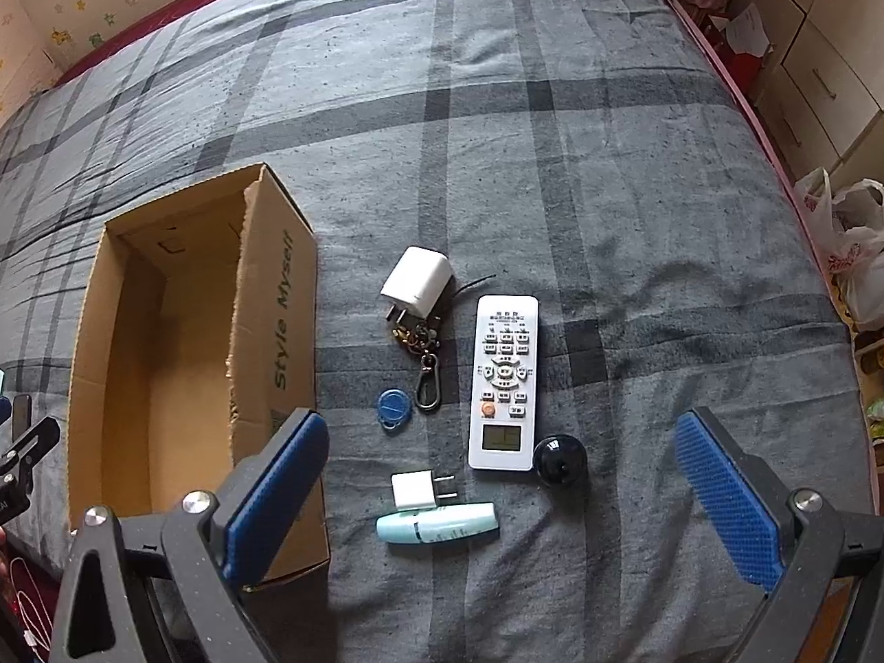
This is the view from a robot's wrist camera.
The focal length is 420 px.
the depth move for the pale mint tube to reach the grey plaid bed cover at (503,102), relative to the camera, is farther
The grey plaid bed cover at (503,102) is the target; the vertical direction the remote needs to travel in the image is up.
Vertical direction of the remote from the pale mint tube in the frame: up
